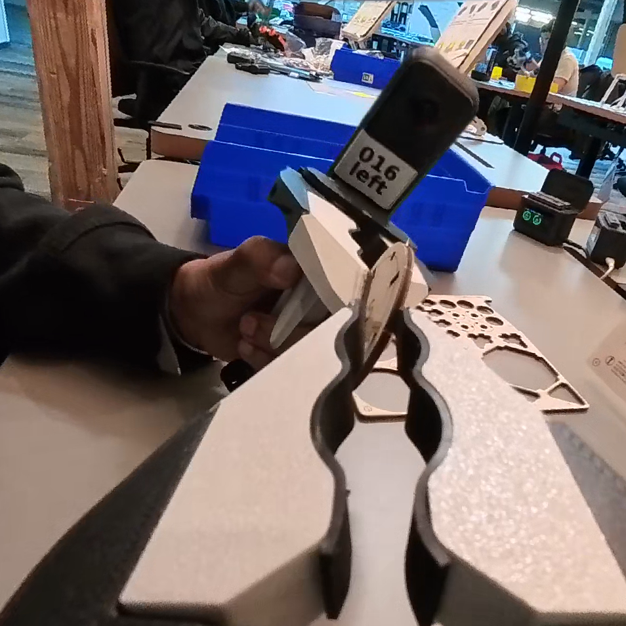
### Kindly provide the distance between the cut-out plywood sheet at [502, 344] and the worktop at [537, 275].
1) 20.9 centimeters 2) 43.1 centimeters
1

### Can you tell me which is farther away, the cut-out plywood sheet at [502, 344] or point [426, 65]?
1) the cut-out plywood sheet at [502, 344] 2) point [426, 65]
1

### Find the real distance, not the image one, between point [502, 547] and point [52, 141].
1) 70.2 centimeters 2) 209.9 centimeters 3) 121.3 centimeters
2

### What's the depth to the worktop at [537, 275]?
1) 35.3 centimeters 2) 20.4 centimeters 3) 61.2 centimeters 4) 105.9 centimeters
3

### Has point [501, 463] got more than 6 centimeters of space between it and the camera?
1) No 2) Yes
2

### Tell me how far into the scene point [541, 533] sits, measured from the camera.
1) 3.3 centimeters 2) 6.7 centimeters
2

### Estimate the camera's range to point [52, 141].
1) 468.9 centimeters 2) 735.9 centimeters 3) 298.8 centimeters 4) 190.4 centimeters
4

